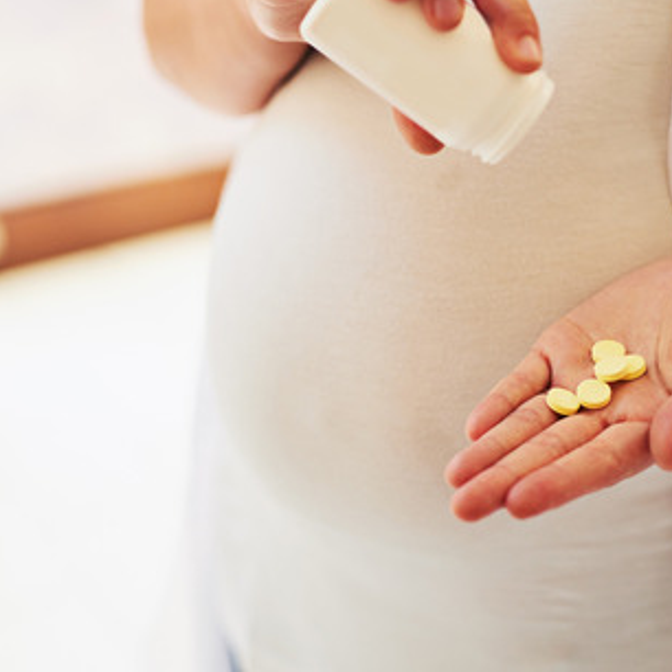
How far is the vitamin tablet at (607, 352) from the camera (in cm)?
74.1
